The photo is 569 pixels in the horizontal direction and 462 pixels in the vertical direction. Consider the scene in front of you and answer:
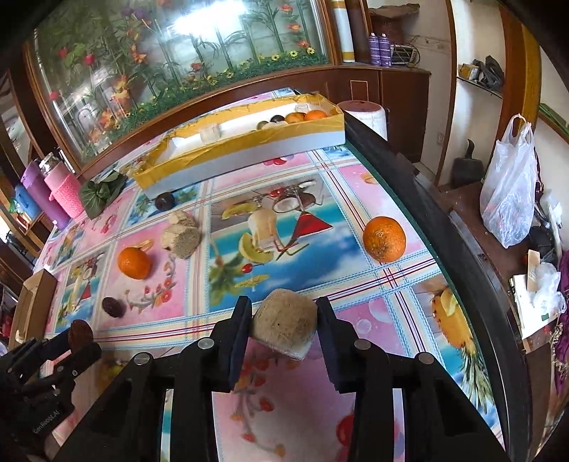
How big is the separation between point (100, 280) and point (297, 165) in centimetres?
28.6

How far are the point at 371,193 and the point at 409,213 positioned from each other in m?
0.041

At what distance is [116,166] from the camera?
1.427 feet

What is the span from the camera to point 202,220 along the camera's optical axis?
0.717 feet

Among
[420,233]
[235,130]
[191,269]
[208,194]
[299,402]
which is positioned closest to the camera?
[299,402]

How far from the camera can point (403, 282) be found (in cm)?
13.3

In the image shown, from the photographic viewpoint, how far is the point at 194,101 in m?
0.930

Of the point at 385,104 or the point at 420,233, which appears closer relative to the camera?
the point at 420,233

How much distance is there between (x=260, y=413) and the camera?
0.102 m

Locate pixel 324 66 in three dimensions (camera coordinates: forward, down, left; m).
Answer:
(0.912, -1.014, -0.242)

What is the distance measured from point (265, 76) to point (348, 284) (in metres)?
1.243

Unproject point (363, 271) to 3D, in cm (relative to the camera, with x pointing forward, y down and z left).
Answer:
(14.7, 1.9, -5.9)

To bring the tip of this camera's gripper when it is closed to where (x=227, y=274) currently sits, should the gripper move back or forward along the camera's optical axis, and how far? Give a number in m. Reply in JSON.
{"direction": "forward", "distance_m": 0.042}

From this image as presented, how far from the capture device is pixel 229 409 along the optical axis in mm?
105

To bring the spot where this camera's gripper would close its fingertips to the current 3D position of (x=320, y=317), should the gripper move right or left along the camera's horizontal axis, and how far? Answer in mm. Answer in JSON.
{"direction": "right", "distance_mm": 18}

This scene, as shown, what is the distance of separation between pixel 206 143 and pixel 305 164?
0.722 ft

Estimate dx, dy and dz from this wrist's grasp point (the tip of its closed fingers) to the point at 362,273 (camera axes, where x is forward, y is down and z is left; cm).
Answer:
(1.7, -1.7, -5.6)

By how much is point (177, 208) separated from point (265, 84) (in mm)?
1077

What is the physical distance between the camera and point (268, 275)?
0.532 feet

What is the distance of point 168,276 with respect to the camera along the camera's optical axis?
0.599ft

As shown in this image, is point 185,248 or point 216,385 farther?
point 185,248

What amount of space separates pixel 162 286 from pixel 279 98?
37.8cm

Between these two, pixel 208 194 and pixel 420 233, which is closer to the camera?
pixel 420 233

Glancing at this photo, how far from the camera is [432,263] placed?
0.443 ft

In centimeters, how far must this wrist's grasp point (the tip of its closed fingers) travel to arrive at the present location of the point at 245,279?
4.6

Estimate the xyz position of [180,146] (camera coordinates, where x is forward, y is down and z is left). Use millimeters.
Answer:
(372, -197, 202)

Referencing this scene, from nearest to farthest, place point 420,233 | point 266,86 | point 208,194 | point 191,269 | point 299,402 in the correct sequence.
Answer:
1. point 299,402
2. point 420,233
3. point 191,269
4. point 208,194
5. point 266,86
